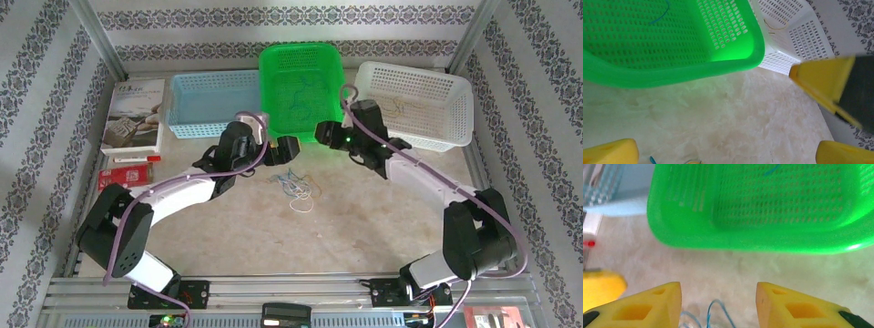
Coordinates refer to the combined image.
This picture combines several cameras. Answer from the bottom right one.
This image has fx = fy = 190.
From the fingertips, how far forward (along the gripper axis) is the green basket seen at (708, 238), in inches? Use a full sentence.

Projected onto the approach axis, the distance from the fingertips to the green basket seen at (708, 238) comes to 4 in.

